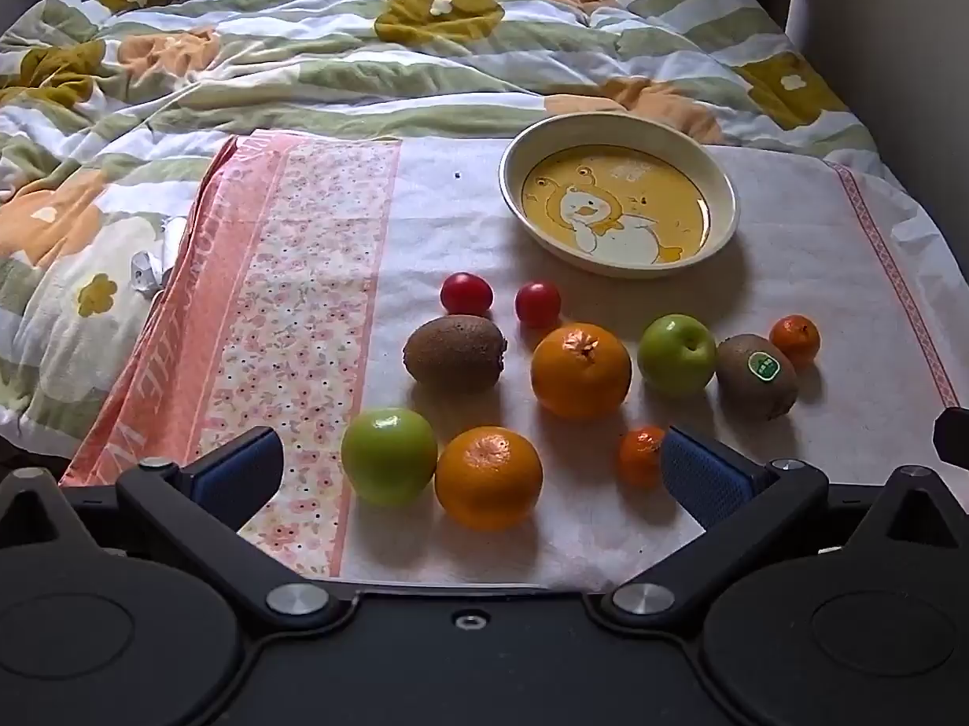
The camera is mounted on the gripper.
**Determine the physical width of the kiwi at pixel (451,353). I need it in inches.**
Somewhere near 2.4 in.

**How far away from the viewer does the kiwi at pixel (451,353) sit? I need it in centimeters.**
Close to 35.2 cm.

